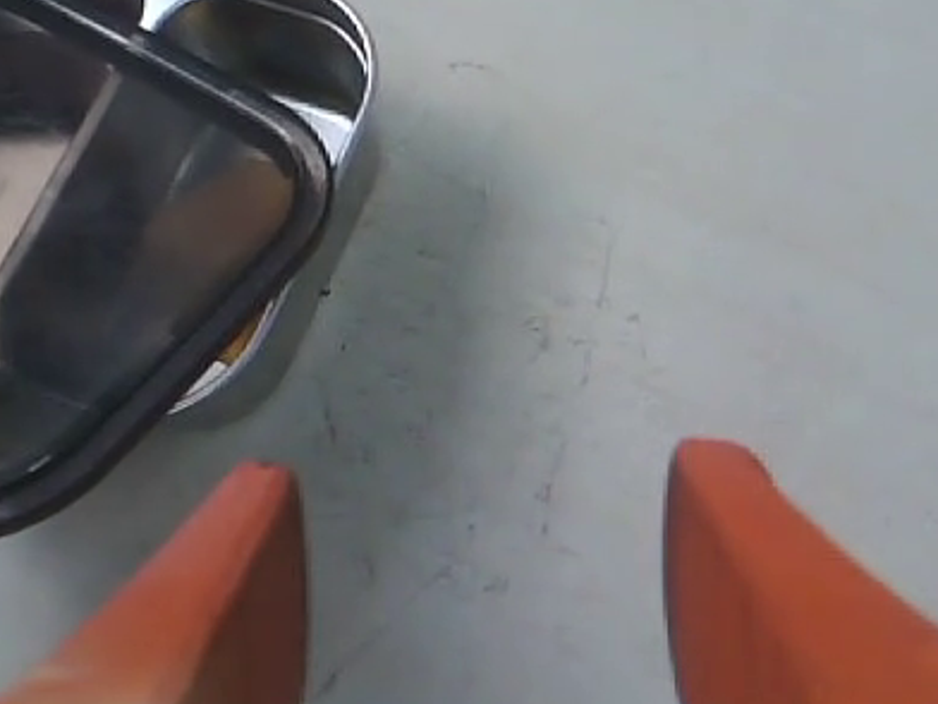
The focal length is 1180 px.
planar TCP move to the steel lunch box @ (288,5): left: 6 centimetres, up: 1 centimetre
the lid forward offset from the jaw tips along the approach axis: 21 centimetres
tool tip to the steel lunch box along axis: 29 centimetres
